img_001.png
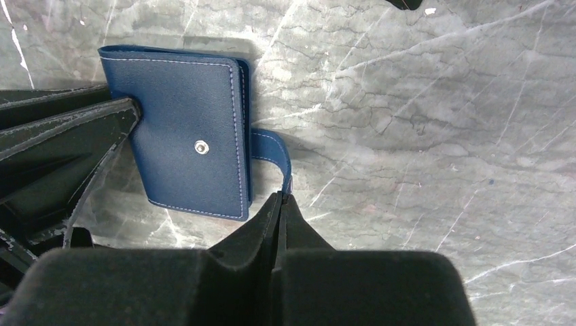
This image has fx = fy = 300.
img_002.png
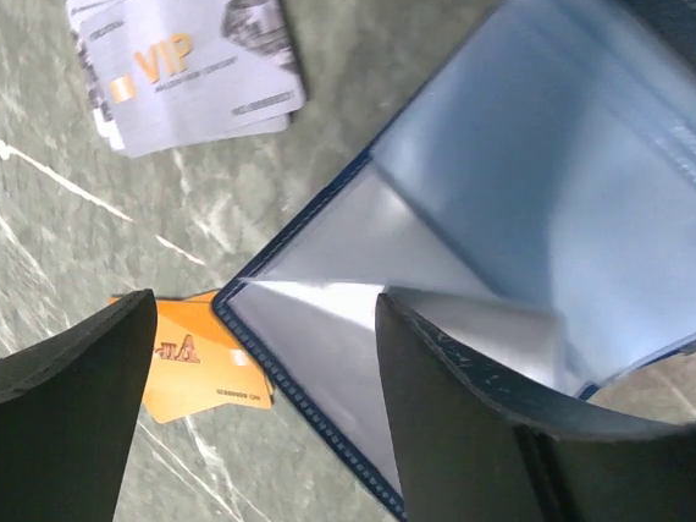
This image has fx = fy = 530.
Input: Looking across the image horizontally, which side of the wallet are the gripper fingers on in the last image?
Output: Left
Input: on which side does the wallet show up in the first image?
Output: Left
